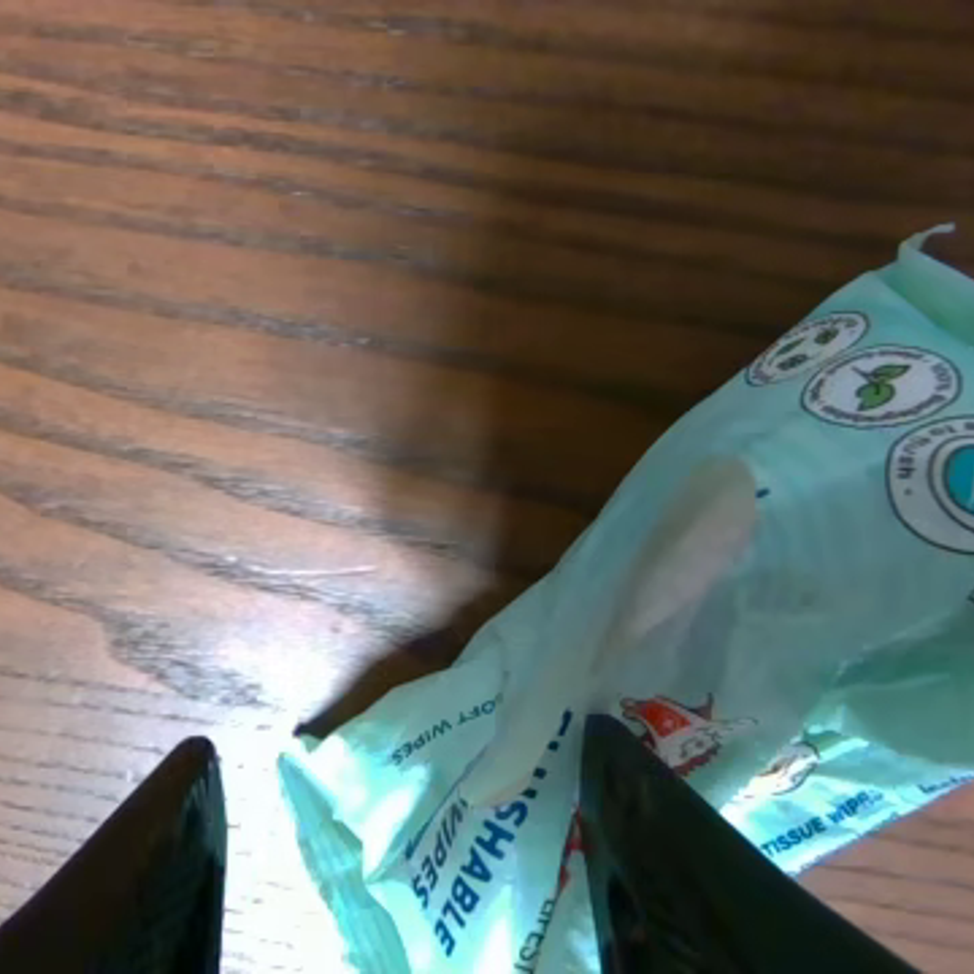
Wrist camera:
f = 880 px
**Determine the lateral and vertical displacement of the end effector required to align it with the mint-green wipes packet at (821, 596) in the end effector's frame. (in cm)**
right by 4.8, then up by 2.0

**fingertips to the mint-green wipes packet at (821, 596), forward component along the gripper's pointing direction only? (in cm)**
1.0

